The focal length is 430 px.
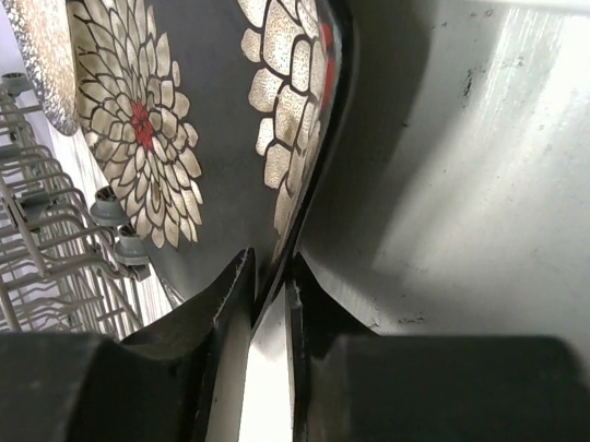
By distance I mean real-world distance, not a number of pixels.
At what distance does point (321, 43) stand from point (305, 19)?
0.01 m

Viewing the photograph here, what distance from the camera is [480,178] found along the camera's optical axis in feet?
0.30

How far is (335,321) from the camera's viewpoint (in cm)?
8.8

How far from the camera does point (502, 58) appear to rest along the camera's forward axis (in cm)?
7.9

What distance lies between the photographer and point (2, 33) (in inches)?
19.03

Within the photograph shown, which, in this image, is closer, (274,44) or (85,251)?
(274,44)

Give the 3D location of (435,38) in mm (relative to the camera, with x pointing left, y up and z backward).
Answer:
(-29, 38, -89)

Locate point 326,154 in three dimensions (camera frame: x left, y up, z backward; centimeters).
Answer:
(-0.8, 1.7, -11.2)

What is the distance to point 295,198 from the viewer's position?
0.418 feet

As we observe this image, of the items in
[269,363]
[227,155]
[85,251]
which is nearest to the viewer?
[227,155]

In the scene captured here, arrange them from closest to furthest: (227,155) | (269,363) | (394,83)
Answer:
(394,83) → (227,155) → (269,363)

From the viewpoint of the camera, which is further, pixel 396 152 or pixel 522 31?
pixel 396 152

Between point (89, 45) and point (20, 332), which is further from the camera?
point (89, 45)

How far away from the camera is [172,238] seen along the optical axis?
0.22 meters

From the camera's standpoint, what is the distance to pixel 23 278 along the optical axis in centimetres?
21.5

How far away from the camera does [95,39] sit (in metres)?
0.21

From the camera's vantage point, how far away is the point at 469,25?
8.2 centimetres

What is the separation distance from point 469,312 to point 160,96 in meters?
0.16

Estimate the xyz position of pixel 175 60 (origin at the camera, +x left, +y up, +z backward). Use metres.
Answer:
(0.049, 0.065, -0.172)

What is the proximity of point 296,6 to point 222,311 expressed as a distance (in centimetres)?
7.9

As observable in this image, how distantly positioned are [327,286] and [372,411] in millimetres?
113

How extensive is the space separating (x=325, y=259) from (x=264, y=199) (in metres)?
0.03

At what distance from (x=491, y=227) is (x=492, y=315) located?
2.2cm
